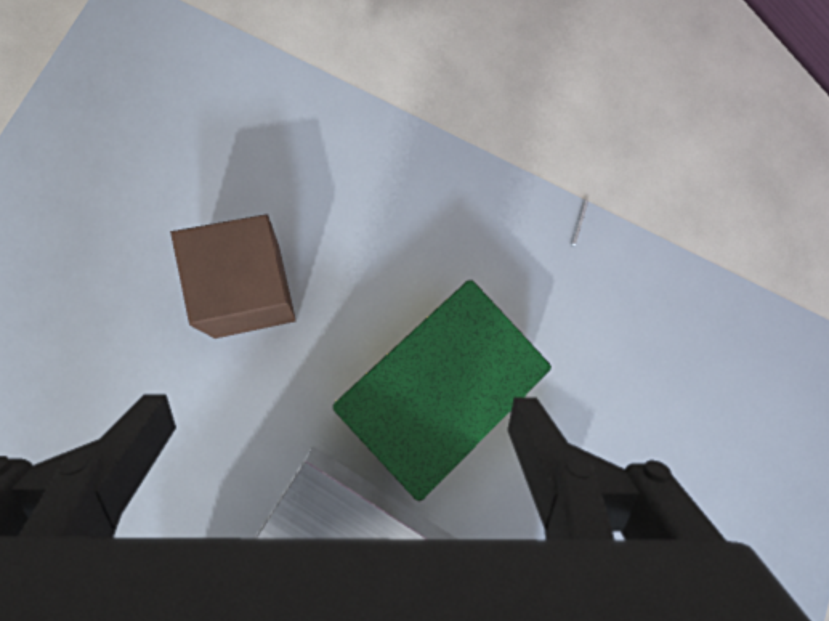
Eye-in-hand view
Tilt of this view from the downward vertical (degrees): 16°
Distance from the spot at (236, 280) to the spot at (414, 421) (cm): 10.8 cm
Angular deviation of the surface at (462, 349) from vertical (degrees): 90°
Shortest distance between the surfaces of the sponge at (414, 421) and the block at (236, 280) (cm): 4.8 cm
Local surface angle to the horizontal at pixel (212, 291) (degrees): 0°
